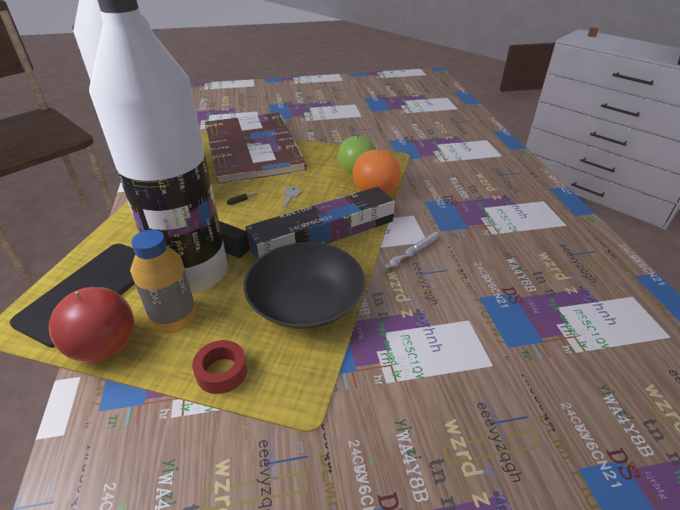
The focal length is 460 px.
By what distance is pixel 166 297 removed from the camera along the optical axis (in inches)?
18.46

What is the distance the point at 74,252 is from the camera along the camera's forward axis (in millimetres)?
604

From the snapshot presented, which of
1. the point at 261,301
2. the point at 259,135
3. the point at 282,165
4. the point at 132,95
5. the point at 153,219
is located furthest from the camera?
the point at 259,135

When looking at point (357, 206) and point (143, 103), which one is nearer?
point (143, 103)

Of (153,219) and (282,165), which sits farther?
(282,165)

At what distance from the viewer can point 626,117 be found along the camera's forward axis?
6.291 ft

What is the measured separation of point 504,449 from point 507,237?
1.021 feet

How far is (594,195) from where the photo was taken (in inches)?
85.10

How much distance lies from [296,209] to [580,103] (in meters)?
1.837

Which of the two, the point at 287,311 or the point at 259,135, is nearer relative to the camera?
the point at 287,311

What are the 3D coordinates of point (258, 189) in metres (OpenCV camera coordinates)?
(-0.126, -0.101, 0.720)

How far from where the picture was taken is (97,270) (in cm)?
56.6

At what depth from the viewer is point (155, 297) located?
465mm

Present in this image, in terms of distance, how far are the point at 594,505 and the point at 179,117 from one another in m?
0.483

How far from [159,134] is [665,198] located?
7.158 ft

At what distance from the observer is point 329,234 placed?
24.01 inches

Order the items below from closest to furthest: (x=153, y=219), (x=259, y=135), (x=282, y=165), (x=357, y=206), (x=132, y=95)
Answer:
(x=132, y=95) → (x=153, y=219) → (x=357, y=206) → (x=282, y=165) → (x=259, y=135)

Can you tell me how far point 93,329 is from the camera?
433 mm

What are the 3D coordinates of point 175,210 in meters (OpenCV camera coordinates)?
(-0.168, -0.046, 0.473)

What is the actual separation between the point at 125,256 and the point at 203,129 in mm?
386

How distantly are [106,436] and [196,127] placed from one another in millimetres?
298

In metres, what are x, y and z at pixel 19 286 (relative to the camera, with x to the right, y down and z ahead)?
(-1.215, 0.117, 1.753)

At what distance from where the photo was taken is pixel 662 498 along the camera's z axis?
374mm
